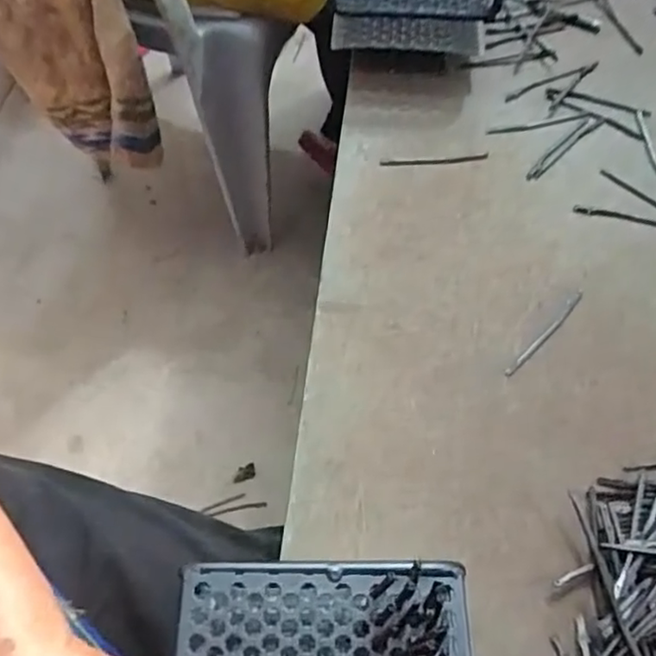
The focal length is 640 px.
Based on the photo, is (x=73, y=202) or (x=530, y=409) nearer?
(x=530, y=409)

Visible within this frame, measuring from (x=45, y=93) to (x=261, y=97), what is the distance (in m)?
0.321

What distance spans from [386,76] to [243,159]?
0.652 meters

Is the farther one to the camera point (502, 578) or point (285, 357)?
point (285, 357)

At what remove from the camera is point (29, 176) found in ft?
4.470

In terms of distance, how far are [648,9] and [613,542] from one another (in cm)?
56.0

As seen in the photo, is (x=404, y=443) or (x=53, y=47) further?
(x=53, y=47)

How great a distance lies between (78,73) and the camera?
2.792 ft

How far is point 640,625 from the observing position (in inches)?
14.92

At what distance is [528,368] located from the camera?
1.565 feet

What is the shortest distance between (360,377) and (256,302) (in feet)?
2.381

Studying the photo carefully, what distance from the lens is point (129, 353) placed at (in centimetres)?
116.1

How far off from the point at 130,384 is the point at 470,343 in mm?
794

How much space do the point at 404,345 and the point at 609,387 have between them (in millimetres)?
153

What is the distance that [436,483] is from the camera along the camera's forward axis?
0.434 metres

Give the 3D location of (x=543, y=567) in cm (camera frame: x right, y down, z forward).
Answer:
(13.6, 15.1, 40.6)

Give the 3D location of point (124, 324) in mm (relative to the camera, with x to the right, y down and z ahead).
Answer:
(-378, -7, 1196)

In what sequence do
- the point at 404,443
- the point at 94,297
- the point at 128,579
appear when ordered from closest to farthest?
the point at 128,579 < the point at 404,443 < the point at 94,297

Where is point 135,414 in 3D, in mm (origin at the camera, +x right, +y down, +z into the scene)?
(-328, 148, 1094)

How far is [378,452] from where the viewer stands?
0.442 meters

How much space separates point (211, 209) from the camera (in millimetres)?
1264

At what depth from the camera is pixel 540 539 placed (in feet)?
1.357

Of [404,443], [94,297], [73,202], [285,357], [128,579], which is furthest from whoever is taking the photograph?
[73,202]
